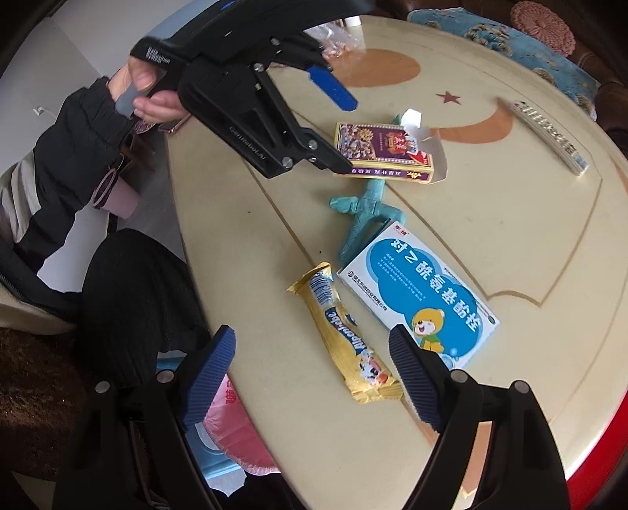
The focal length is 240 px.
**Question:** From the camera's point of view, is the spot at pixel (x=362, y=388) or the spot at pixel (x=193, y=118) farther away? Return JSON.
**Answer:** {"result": "spot at pixel (x=193, y=118)"}

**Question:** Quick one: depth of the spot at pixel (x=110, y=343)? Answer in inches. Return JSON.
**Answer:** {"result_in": 10.5}

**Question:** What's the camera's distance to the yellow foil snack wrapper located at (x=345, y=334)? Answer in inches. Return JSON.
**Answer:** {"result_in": 5.8}

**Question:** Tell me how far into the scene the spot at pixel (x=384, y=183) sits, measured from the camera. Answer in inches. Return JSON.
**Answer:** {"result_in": 8.0}

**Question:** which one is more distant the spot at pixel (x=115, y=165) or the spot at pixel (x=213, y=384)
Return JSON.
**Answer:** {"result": "spot at pixel (x=115, y=165)"}

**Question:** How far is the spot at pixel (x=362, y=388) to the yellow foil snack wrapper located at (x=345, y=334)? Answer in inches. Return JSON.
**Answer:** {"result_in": 1.6}

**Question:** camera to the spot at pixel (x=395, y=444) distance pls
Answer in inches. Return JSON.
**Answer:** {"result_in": 5.4}

